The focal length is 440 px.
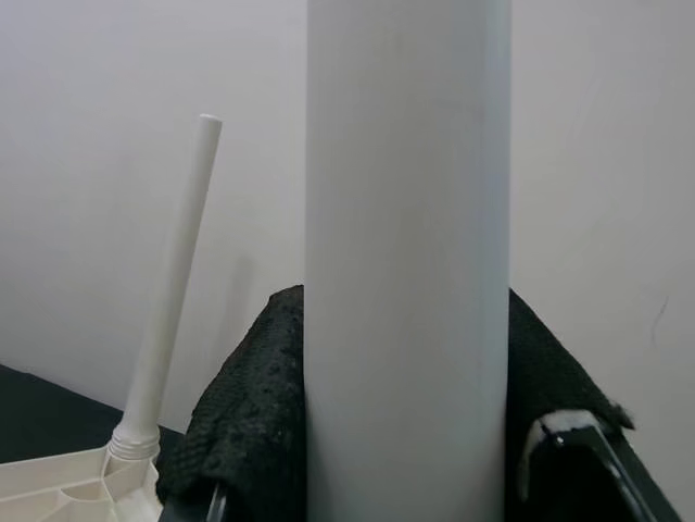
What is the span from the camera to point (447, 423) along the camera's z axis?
0.198ft

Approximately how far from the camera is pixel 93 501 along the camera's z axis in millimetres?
432

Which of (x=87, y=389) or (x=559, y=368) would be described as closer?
(x=559, y=368)

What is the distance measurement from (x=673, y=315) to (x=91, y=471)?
0.73 m

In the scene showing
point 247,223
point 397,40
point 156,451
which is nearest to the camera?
point 397,40

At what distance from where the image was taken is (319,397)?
0.210 ft

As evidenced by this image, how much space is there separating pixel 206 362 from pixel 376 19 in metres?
0.65

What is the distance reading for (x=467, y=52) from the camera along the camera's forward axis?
0.06m

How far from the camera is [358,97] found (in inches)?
2.39

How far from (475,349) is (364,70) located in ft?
0.14

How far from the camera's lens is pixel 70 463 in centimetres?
45.5

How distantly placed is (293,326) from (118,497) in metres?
0.49

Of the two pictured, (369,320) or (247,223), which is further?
(247,223)

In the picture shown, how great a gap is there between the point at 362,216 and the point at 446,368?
0.92 inches

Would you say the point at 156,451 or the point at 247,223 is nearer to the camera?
the point at 156,451

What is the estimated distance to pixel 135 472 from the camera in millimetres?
470

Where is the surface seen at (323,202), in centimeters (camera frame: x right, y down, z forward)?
(-0.3, -0.8, 6.3)

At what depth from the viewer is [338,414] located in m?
0.06

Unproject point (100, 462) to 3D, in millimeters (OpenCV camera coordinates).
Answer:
(-261, 216, 471)

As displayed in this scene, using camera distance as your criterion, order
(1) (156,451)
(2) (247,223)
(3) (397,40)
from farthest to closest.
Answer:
(2) (247,223) > (1) (156,451) > (3) (397,40)

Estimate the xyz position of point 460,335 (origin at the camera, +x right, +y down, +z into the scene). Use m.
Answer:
(0.015, 0.010, 0.060)

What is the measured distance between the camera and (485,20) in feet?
0.20

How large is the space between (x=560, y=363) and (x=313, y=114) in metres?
0.05
